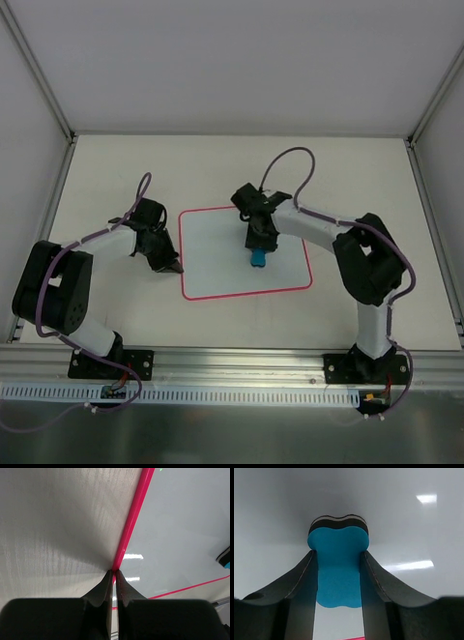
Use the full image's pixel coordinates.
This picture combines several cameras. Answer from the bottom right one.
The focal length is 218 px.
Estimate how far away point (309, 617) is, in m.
0.101
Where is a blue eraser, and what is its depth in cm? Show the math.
Position in the image: (338, 572)
Edges: (338, 517), (338, 606)
Size in the image = 606 − 517 = 89 px
True size ≈ 6.6 cm
Distance from the camera = focal length × true size / size in the image = 218 × 6.6 / 89 = 16.2 cm
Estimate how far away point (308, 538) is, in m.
0.149
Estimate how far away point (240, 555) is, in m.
0.182
